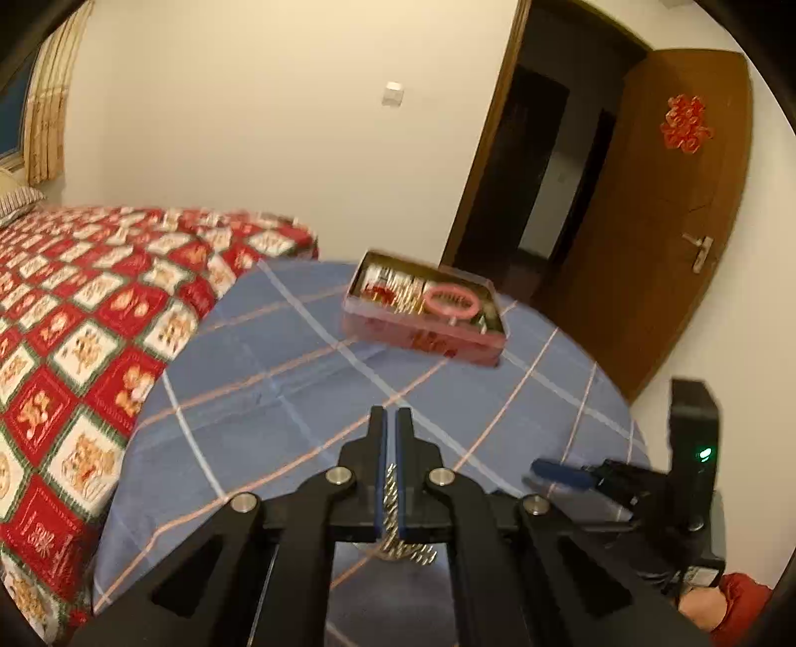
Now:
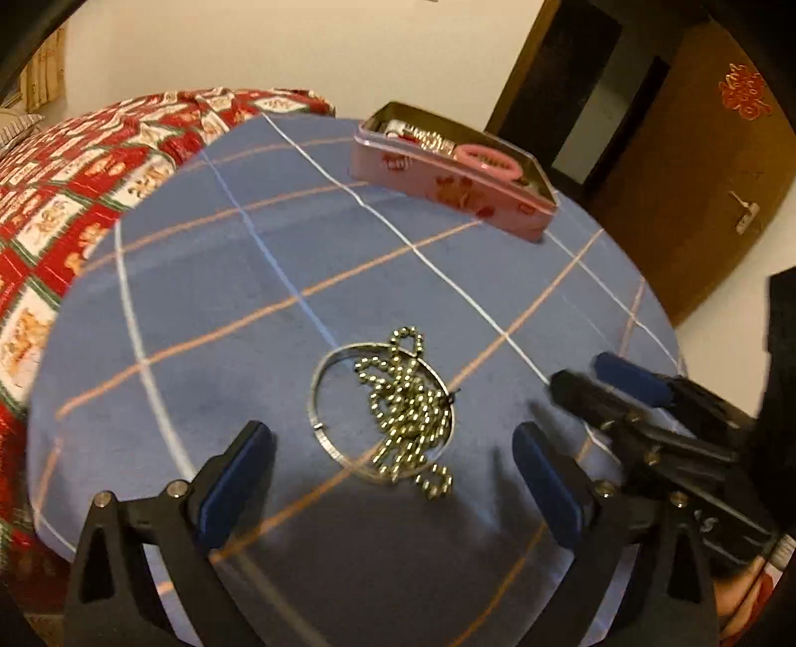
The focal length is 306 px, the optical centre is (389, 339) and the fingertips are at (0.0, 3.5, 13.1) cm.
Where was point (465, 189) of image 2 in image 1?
[431, 340]
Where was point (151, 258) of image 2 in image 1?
[206, 416]
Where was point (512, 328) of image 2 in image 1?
[473, 447]
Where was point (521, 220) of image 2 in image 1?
[479, 354]
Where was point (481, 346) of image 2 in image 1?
[451, 466]
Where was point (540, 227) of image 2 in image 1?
[495, 355]
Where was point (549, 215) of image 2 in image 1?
[500, 348]
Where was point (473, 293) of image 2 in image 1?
[444, 426]
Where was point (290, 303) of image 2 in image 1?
[317, 453]
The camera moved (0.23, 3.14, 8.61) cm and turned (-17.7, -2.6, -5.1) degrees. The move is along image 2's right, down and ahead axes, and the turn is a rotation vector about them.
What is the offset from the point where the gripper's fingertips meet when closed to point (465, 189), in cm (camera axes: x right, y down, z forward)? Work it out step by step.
Match in image 1: (431, 340)
Lens distortion: too large to triangulate
Estimated depth ≈ 23.8 cm
Right of the camera ≈ 6.7 cm
Down from the camera ≈ -13.1 cm
From the fingertips = (right, down, depth) − fingertips = (6.7, -13.1, 23.8) − (0.0, 3.5, 13.1) = (6.7, -16.6, 10.7) cm
Between the fingers? no
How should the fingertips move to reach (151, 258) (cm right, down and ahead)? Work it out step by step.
Match in image 1: (206, 416)
Lens distortion: too large to triangulate
Estimated depth ≈ 13.8 cm
Right of the camera ≈ -14.3 cm
Down from the camera ≈ -4.9 cm
From the fingertips = (right, down, depth) − fingertips = (-14.3, -4.9, 13.8) − (0.0, 3.5, 13.1) = (-14.3, -8.4, 0.7) cm
Between the fingers? no
